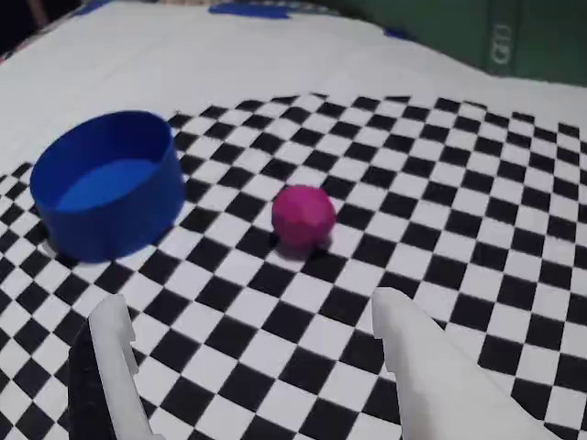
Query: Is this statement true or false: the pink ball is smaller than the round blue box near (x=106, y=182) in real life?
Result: true
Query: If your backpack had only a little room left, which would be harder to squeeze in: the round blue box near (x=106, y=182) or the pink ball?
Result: the round blue box
